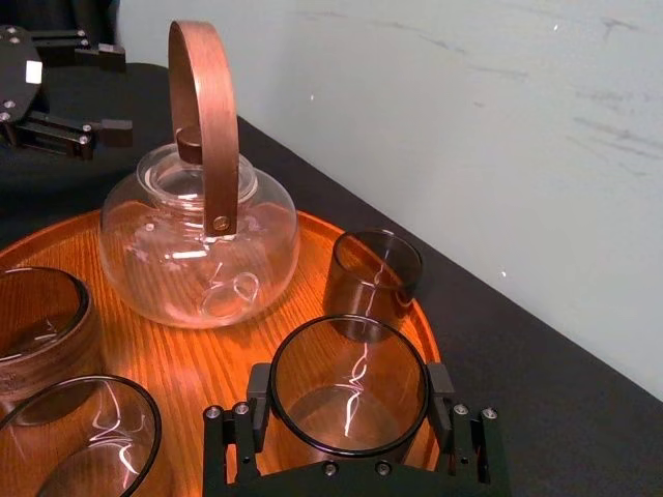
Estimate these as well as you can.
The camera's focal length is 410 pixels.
Question: Depth to the round orange-brown wooden tray seen at (x=223, y=355), please. No need to be exact.
Answer: The round orange-brown wooden tray seen at (x=223, y=355) sits about 0.28 m away.

Question: What distance separates the spot at (x=88, y=125) from the camera? No need to be exact.
Answer: Close to 0.26 m.

Question: How far away from the viewer does the spot at (x=359, y=16) sit? No need to be exact.
Answer: 0.41 m or so.

Question: What distance is the spot at (x=580, y=17) from the camera at? No need to be exact.
Answer: Around 0.27 m.

Question: Which has the larger distance to the camera, the spot at (x=29, y=287) or the spot at (x=326, y=100)?
Answer: It would be the spot at (x=326, y=100).

Question: Tell me the distance from the viewpoint to the spot at (x=19, y=76). No need to be exact.
Answer: That's 0.26 m.

Question: Is the spot at (x=373, y=468) more distant from the camera than 0.2 m?
Answer: no

